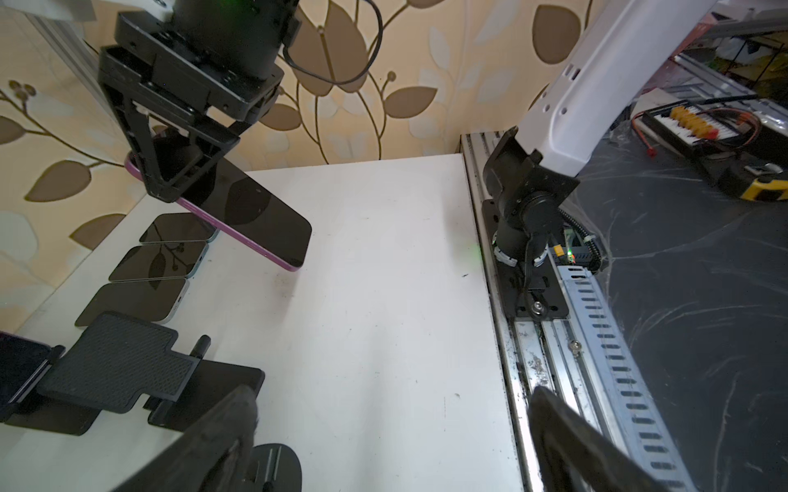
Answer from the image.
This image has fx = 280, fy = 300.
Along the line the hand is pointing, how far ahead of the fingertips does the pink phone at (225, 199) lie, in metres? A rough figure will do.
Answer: 0.17 m
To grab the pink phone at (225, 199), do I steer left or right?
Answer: left
